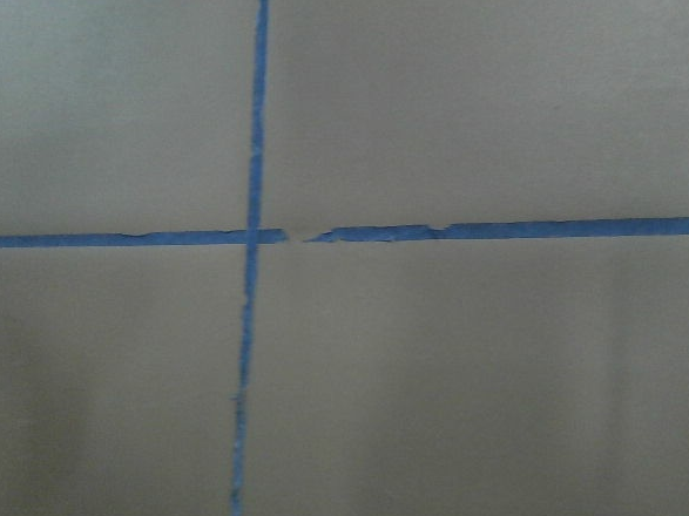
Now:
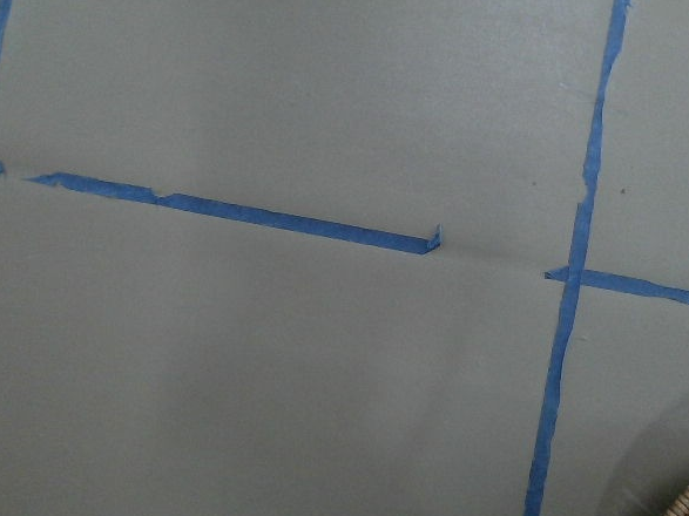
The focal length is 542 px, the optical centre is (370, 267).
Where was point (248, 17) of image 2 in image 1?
[489, 35]
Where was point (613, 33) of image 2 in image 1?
out of view
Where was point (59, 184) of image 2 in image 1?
[339, 239]
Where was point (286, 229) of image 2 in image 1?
[579, 236]
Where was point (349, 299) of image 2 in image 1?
[669, 298]
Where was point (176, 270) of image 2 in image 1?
[470, 300]
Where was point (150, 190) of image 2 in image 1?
[427, 226]
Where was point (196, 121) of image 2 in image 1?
[458, 149]
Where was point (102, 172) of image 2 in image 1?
[377, 219]
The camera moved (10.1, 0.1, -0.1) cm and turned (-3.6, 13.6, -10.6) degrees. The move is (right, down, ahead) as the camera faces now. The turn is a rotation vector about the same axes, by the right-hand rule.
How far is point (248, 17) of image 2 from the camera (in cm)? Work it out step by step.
In image 1: (489, 35)
Lens distortion: small
Corrected for the turn = (489, 35) rotated by (3.6, -13.6, 10.6) degrees = (404, 16)
Disparity in x = 404 − 248 = 156 px
Pixels from centre = 404 − 370 = 34 px
Depth = (focal length × move right − pixels from centre × move ahead) / disparity = (542 × 10.1 − 34 × (-0.1)) / 156 = (5474.2 − (-3.4)) / 156 = 5477.6 / 156 = 35.1 cm
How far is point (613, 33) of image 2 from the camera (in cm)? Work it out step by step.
In image 1: out of view, so can't triangulate
Depth by eye ≈ 34.2 cm
